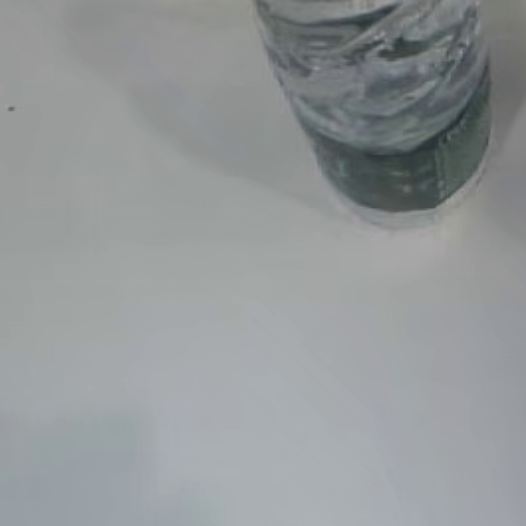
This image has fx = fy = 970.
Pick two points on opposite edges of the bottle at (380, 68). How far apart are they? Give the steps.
Real span ≈ 5.7 cm
Endpoints: (274, 68), (487, 68)
Apparent span = 487 − 274 = 213 px
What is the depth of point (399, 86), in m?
0.240
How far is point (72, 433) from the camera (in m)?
0.350
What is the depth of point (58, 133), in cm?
37.2
